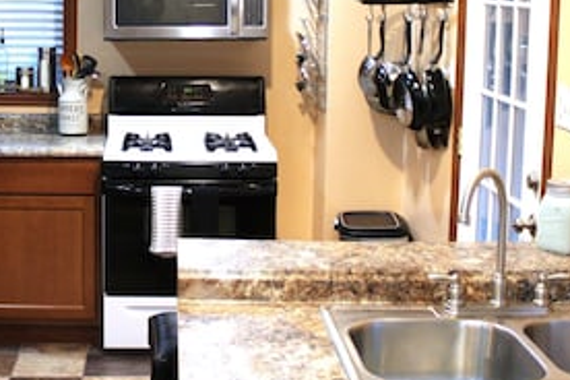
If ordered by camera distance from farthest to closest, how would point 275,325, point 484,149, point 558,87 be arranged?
point 484,149 → point 558,87 → point 275,325

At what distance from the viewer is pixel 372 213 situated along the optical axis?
442cm

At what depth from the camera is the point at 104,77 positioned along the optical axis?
467 centimetres

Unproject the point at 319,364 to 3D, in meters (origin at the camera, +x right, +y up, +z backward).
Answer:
(0.06, -0.35, -2.13)

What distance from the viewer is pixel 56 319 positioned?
4.24 meters

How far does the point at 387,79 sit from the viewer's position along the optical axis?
416 centimetres

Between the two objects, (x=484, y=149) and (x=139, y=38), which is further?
(x=139, y=38)

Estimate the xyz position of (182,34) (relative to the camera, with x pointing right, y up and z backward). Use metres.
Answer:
(-0.43, 0.66, -4.29)

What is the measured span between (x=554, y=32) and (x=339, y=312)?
1.05 metres

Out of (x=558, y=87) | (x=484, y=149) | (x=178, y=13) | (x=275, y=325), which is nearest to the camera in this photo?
(x=275, y=325)

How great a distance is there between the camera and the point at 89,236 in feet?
13.7

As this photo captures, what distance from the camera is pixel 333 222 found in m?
4.54

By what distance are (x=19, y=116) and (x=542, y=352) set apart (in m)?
2.95

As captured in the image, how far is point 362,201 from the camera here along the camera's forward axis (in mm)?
4611

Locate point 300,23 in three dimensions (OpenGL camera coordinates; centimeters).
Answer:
(7, 77, -470)

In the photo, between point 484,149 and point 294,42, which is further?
point 294,42

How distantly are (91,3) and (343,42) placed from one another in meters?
1.18

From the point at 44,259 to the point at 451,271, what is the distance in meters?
2.14

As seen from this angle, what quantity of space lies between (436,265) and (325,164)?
204 centimetres

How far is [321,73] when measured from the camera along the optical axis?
4.61m

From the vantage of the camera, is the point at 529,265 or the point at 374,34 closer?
the point at 529,265

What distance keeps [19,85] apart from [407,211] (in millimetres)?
1852

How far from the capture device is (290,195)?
4876 mm
